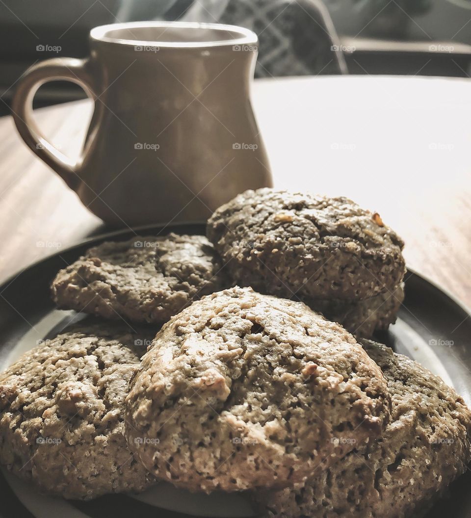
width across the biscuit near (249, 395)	80 millimeters
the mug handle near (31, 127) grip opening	37 millimeters
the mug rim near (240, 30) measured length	75 millimeters
